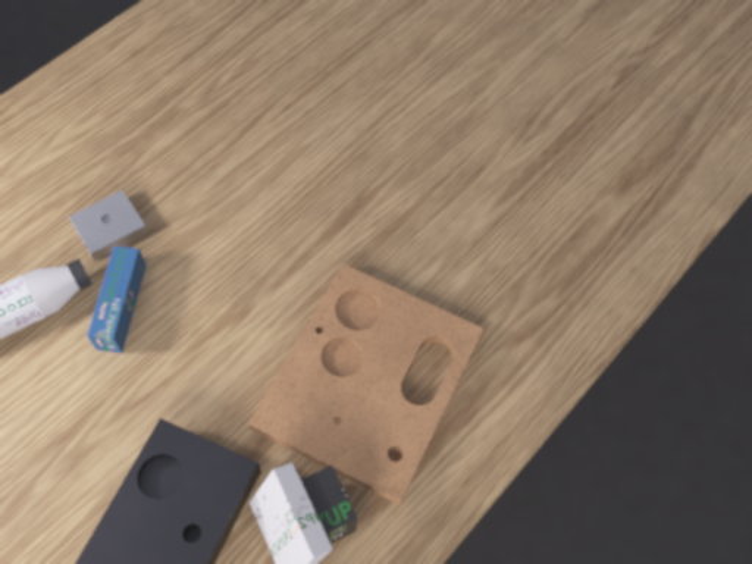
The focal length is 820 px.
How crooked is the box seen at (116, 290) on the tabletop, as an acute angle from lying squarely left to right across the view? 84 degrees
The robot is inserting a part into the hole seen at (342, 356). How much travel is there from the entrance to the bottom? 7 millimetres
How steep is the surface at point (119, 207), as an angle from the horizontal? 1 degree
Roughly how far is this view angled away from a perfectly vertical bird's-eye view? 27 degrees
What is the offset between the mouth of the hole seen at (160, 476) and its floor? 11 millimetres
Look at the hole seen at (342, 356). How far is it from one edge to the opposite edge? 42 millimetres
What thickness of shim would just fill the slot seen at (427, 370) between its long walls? 35 millimetres
